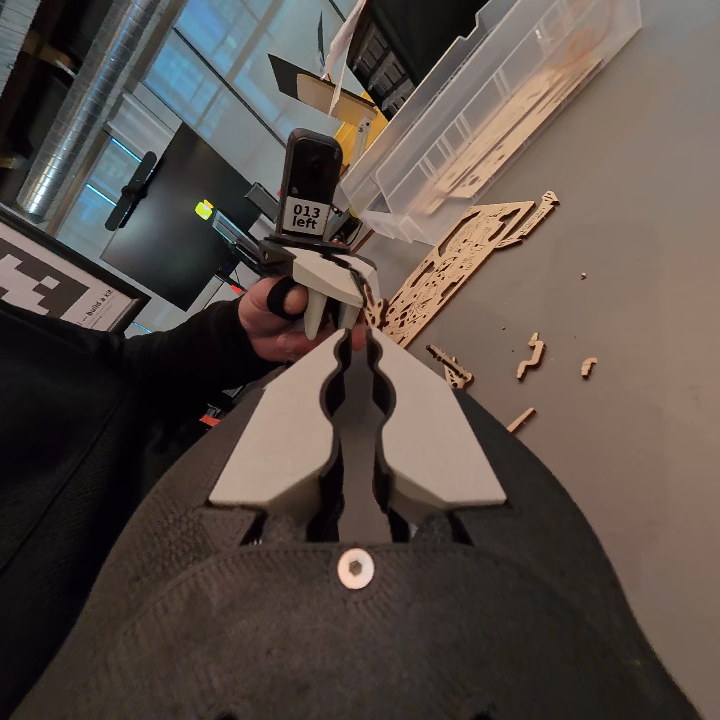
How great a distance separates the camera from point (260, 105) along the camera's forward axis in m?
3.994

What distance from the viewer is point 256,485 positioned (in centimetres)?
6.6

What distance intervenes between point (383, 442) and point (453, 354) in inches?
6.30

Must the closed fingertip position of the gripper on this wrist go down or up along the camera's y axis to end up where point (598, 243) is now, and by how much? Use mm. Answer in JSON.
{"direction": "up", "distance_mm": 56}

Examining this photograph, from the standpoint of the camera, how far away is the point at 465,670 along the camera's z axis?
0.040 meters

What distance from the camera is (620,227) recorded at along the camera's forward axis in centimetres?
17.9

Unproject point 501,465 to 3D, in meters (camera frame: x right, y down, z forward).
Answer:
(0.033, 0.025, 0.072)

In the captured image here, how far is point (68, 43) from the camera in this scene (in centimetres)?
310.2

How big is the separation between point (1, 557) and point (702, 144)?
0.440 metres

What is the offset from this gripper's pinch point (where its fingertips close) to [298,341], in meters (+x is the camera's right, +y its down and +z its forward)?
(-0.053, -0.001, 0.105)

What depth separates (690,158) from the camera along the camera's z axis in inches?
6.74

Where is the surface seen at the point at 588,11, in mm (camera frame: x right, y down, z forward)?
(199, -303, 263)

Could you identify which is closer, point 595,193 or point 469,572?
point 469,572

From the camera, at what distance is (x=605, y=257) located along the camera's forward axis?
0.175m

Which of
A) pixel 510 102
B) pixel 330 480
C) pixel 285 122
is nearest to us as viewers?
pixel 330 480

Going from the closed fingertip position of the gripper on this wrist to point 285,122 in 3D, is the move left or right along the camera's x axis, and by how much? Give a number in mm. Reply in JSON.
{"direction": "left", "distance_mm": 1023}

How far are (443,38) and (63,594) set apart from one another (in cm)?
75.7

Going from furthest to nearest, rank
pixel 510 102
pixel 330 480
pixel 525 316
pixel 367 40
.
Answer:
pixel 367 40 > pixel 510 102 > pixel 525 316 > pixel 330 480

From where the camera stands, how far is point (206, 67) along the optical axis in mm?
3727

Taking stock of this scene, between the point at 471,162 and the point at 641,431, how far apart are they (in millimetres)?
293

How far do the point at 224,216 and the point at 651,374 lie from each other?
1.821m

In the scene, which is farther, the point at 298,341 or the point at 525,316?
the point at 298,341

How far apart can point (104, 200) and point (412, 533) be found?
5825 millimetres

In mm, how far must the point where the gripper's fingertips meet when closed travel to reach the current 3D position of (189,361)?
271

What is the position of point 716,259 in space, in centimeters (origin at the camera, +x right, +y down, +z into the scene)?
(15.8, -4.4, 13.4)

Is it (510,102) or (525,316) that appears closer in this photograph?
(525,316)

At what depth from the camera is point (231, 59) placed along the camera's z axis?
3726 mm
